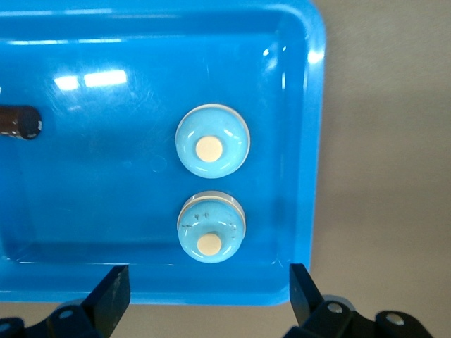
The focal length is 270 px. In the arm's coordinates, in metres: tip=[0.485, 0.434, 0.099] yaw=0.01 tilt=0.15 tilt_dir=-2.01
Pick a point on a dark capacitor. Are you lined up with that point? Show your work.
Dark capacitor: pixel (17, 121)
Spot straight below the gripper: (218, 222)
Offset right in the image ≈ -0.164 m
Offset up in the image ≈ 0.084 m
Image right, in the arm's axes = (cos(yaw), sin(yaw)) = (cos(0.01), sin(0.01)) = (1.000, 0.010)
Image up, in the arm's axes = (-sin(yaw), cos(yaw)) = (-0.010, 1.000)
Move = offset right × image right + offset up × image up = -0.164 × (1.000, 0.010) + 0.084 × (-0.010, 1.000) = (-0.165, 0.082) m
Target = tip + move = (0.485, 0.434) + (-0.165, 0.082) = (0.320, 0.516) m
Length of the move = √((-0.165)² + 0.082²) = 0.184 m
Lined up (within 0.02 m)? 0.184 ≥ 0.02, so no
